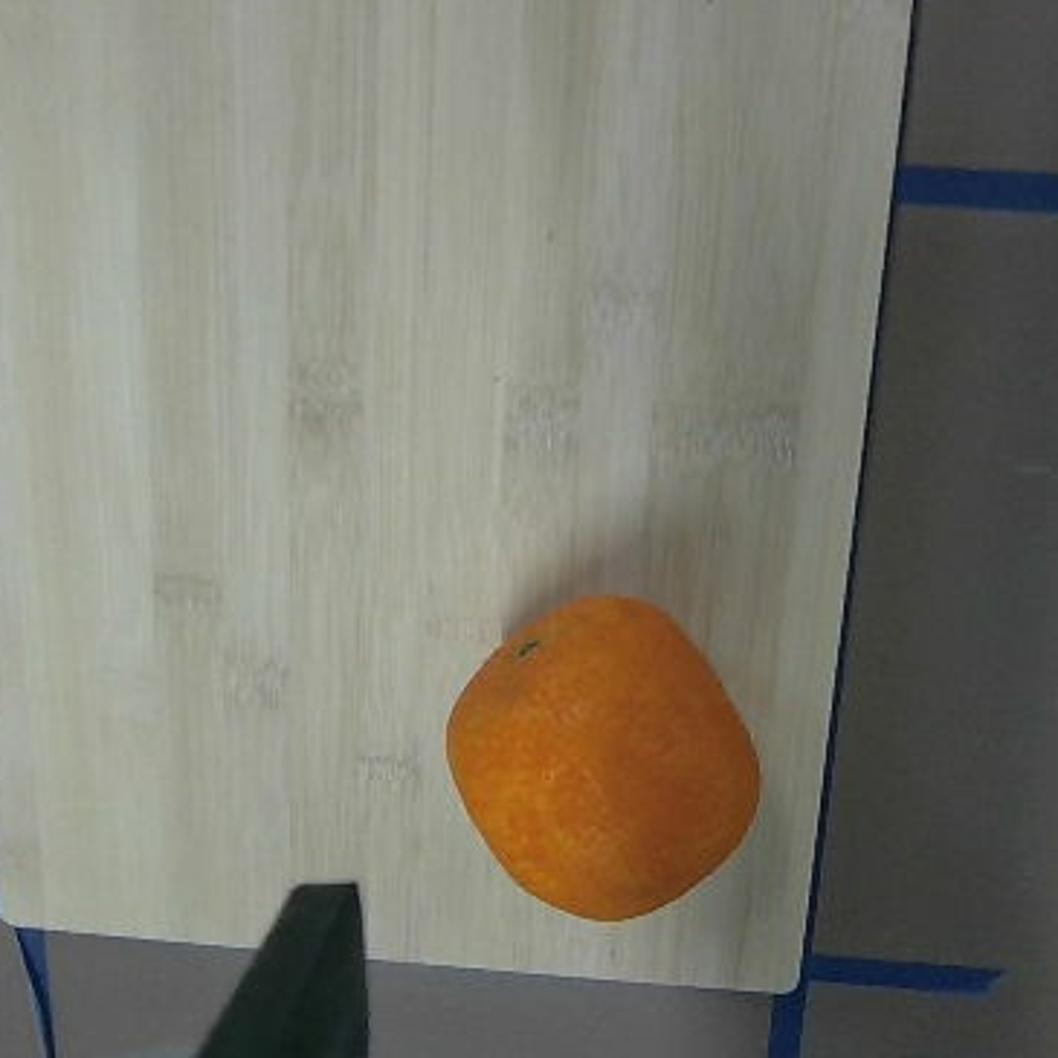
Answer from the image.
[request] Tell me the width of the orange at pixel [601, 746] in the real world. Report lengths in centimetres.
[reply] The orange at pixel [601, 746]: about 6.7 centimetres.
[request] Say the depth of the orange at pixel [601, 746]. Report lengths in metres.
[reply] The camera is 0.303 metres from the orange at pixel [601, 746].
